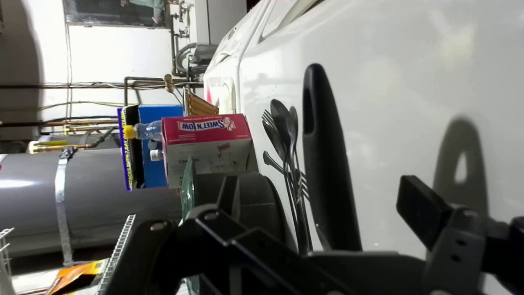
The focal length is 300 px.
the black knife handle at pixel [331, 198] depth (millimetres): 160
